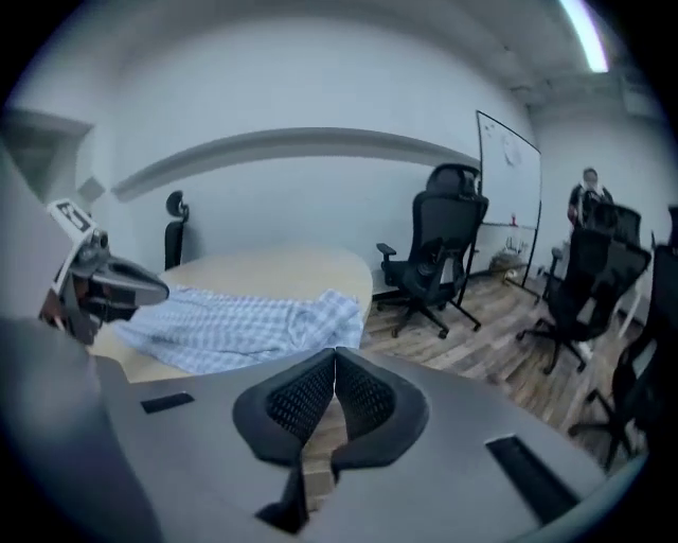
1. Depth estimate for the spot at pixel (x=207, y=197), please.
about 955 millimeters
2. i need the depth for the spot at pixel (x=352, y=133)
about 963 millimeters
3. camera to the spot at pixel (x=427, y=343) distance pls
about 1009 millimeters
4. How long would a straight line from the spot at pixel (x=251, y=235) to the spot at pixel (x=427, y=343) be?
about 1524 millimeters
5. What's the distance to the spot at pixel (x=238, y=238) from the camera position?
about 1106 millimeters
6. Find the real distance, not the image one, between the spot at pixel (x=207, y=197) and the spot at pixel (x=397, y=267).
about 1531 millimeters
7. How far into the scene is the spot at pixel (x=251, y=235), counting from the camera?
about 1124 millimeters
